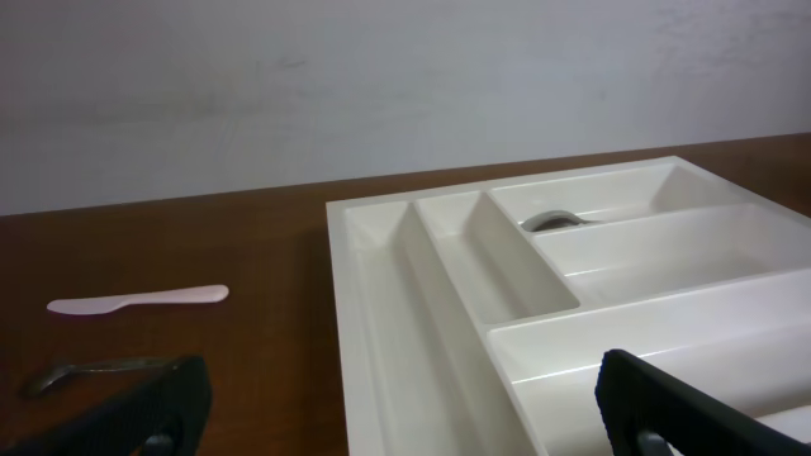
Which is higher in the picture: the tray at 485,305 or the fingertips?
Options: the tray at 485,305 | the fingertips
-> the tray at 485,305
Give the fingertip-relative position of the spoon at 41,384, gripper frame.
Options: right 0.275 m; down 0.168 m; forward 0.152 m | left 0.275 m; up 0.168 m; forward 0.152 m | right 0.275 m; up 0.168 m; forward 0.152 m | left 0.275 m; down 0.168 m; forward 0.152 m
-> left 0.275 m; down 0.168 m; forward 0.152 m
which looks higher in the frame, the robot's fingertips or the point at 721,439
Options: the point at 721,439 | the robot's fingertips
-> the robot's fingertips
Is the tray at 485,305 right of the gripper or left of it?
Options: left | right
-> right
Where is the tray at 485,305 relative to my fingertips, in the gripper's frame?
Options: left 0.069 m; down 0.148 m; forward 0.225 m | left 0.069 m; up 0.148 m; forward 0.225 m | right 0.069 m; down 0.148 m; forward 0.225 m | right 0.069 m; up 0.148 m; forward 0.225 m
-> right 0.069 m; down 0.148 m; forward 0.225 m
